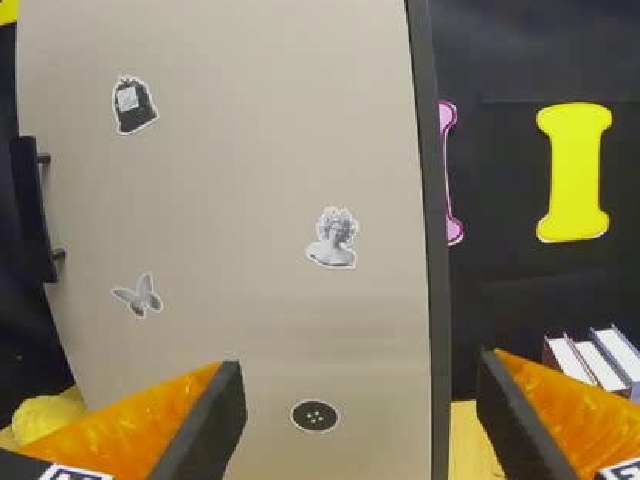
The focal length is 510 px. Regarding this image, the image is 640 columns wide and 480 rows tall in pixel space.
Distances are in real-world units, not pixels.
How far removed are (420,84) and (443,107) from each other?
0.568 m

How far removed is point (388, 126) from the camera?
1.105 feet

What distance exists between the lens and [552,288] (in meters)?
0.942

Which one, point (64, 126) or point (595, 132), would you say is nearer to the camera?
point (64, 126)

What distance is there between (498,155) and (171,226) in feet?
2.207

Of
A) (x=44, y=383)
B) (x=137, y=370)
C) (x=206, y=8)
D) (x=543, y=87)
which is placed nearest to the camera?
(x=206, y=8)

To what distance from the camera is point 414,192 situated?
0.348 metres

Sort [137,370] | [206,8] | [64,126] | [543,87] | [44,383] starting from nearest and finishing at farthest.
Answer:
[206,8] → [64,126] → [137,370] → [543,87] → [44,383]

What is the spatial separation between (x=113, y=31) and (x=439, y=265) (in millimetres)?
343

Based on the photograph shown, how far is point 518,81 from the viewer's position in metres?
0.824

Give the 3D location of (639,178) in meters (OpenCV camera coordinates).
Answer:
(0.641, -0.110, 0.850)

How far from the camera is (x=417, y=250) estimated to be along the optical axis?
14.18 inches

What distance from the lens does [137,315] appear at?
0.443 meters

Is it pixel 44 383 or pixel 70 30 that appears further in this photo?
pixel 44 383

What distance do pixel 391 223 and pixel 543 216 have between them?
660 millimetres

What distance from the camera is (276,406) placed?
433 millimetres

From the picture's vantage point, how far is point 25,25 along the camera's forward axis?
38.4 centimetres

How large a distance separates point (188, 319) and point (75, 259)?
0.441 feet

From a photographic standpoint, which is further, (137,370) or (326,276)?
(137,370)

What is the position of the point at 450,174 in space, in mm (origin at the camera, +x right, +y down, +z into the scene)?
(241, -134, 889)

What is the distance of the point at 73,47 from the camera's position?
1.237 ft

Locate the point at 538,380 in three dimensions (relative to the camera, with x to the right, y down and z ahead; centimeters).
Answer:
(6.0, 4.8, 12.7)

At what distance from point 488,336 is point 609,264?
30.4 cm
